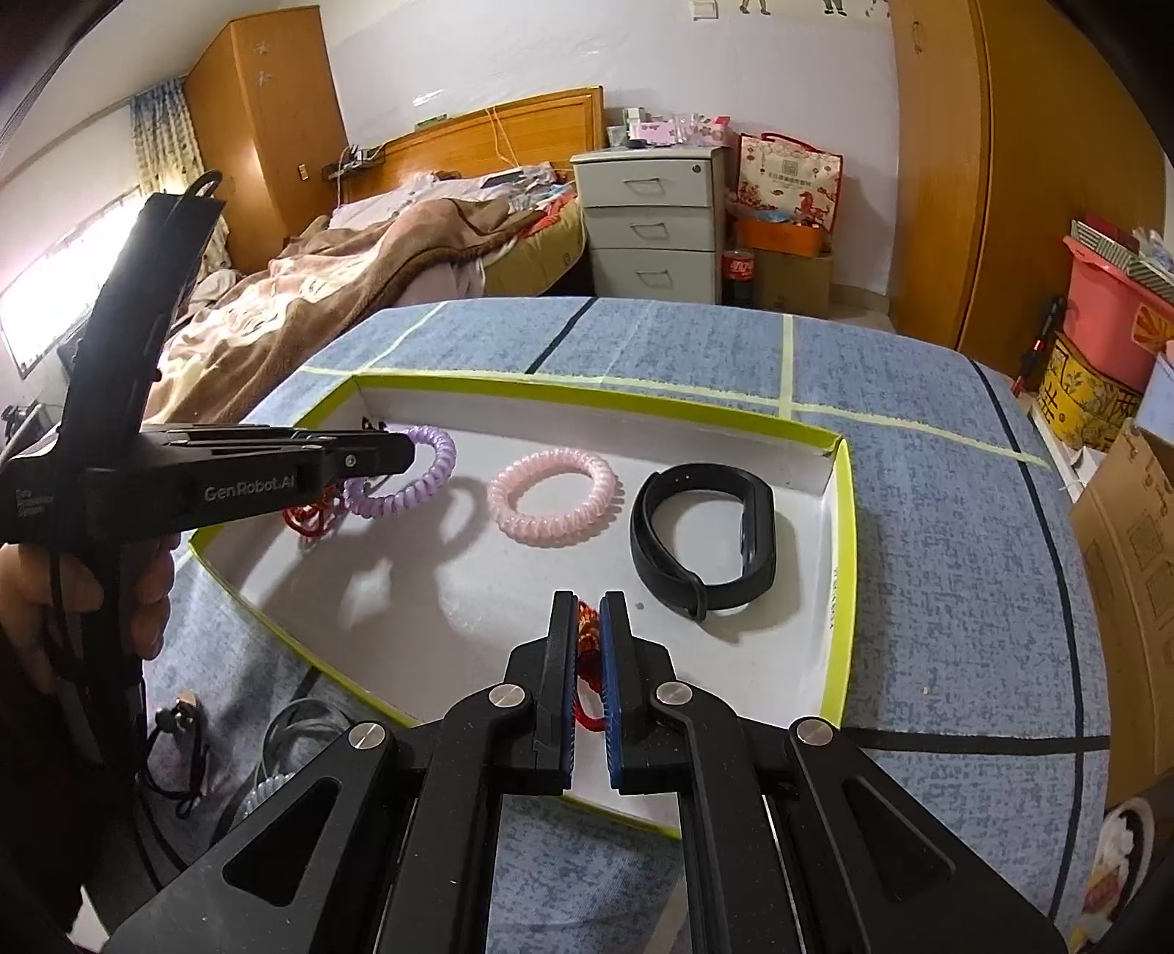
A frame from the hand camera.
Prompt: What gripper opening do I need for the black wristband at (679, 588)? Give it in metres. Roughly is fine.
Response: 0.05 metres.

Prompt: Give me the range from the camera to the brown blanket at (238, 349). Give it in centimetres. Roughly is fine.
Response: 61 centimetres.

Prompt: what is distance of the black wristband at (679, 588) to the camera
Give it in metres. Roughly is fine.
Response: 0.14 metres.

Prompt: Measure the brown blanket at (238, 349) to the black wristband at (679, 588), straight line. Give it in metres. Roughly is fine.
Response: 0.86 metres.

